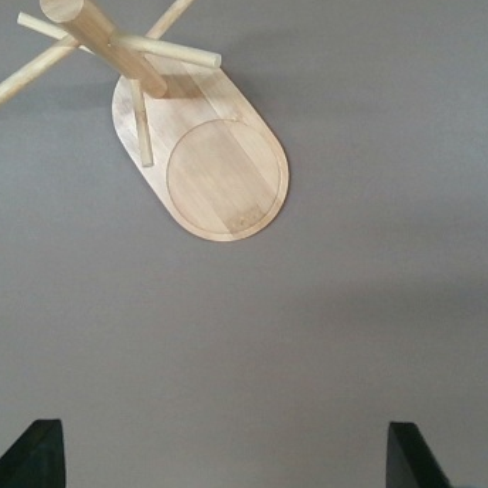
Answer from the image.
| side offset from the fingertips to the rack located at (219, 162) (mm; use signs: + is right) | -33 |
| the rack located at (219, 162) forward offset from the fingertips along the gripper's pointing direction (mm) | 427 |
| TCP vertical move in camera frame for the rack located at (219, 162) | up |
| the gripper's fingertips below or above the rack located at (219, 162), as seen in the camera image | below |
